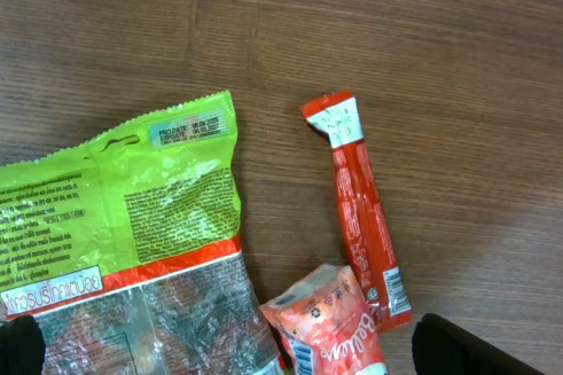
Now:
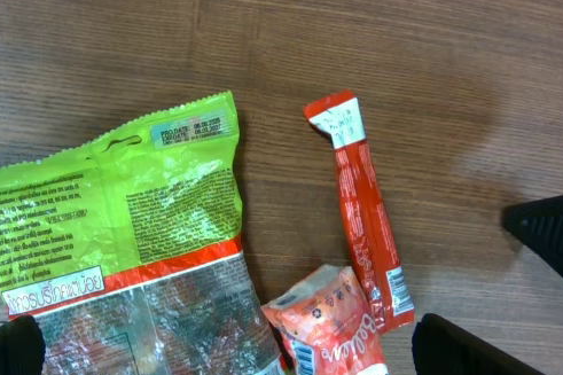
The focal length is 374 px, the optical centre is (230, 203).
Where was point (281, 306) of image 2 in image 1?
[280, 306]
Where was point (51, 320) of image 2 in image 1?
[49, 320]
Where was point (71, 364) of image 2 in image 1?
[70, 363]
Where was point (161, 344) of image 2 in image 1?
[159, 344]
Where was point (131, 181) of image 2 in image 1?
[129, 181]
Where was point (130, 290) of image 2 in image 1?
[128, 290]
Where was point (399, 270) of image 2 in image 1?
[396, 270]
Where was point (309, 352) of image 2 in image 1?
[308, 352]
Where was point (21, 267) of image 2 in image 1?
[19, 267]
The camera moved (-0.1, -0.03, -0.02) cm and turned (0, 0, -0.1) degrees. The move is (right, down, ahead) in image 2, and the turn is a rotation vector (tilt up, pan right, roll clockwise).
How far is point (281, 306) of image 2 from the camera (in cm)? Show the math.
Same point in image 1: (280, 306)
Lens distortion: small
With the camera's turn undone = (280, 306) rotated by (0, 0, 0.1) degrees = (280, 306)
Parallax in x = 280 - 281 = -1 px, too small to triangulate
Depth ≈ 19.2 cm
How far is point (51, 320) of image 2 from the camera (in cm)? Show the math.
Same point in image 1: (49, 320)
Lens distortion: small
With the camera's turn undone = (49, 320) rotated by (0, 0, 0.1) degrees = (49, 320)
Parallax in x = 49 - 51 = -2 px, too small to triangulate
Depth ≈ 17.8 cm
